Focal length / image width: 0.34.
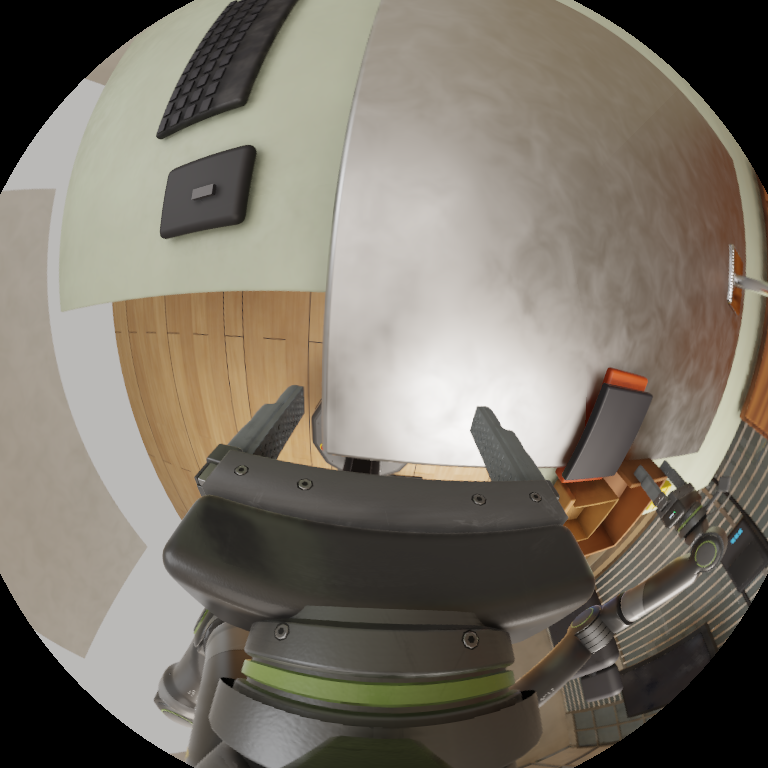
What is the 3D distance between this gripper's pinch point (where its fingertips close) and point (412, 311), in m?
0.13

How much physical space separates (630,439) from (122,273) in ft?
3.68

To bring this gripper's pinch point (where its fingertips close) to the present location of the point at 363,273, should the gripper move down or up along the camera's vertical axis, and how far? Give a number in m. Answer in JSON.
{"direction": "up", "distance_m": 0.127}

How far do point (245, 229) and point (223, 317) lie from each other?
107.4 centimetres

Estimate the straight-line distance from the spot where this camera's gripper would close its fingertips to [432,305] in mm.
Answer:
138

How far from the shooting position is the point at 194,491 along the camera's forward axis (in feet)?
5.95

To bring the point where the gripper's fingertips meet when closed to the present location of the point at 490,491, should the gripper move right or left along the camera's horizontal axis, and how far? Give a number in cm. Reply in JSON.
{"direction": "right", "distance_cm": 2.9}

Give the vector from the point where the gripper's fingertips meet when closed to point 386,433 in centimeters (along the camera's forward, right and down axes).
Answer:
(14.9, -0.1, 4.4)

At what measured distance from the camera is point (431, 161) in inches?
7.50

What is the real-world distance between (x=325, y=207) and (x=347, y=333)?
244mm

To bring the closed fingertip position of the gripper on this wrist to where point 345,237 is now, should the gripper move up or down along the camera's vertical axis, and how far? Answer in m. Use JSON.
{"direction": "up", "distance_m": 0.163}

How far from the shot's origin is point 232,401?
4.599ft

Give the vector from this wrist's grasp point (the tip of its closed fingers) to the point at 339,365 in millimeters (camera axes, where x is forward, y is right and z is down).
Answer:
(117, -53, -37)

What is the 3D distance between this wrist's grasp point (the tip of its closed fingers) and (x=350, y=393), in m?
0.14

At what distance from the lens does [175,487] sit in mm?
1837

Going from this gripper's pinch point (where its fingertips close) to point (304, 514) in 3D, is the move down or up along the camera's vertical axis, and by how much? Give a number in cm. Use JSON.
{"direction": "down", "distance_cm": 1.6}

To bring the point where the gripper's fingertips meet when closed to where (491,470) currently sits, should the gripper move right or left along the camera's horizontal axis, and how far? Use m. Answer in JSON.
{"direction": "right", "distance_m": 0.053}

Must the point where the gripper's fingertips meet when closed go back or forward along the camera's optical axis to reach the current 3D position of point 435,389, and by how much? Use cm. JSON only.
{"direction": "forward", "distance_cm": 12.4}

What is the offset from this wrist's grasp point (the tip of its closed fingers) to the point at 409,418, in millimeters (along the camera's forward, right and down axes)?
(139, 27, 24)

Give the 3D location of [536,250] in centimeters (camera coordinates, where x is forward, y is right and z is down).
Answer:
(21.9, 16.5, -14.5)
